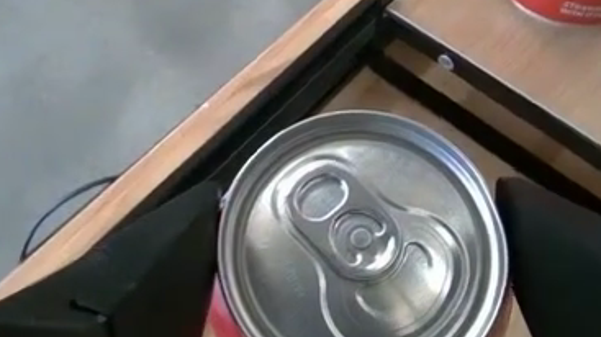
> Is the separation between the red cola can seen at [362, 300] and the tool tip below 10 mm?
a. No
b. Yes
a
